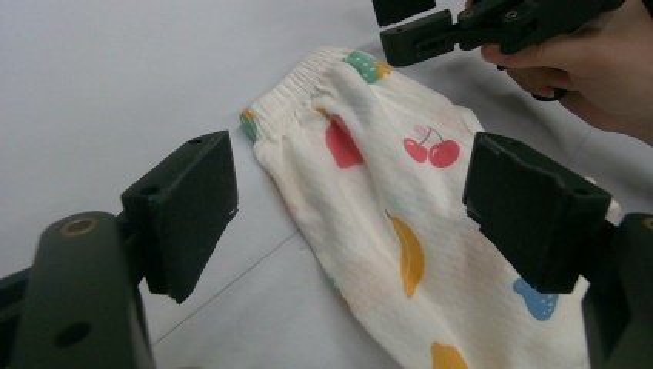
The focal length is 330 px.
Question: I need the actual distance from the gathered elastic waistband at 304,86 to the spot at 569,120, not the on-screen one.
Answer: About 23.9 centimeters

Question: I need the actual distance from the spot at 473,288 to the spot at 487,23, not the on-screen one.
Answer: About 14.0 centimeters

Question: I need the actual distance from the spot at 140,26 to the spot at 615,274, not the on-screen one.
Answer: About 24.3 centimeters

Question: I need the actual distance from the spot at 444,311 to the spot at 610,271, not the on-screen one.
Answer: About 9.7 centimeters

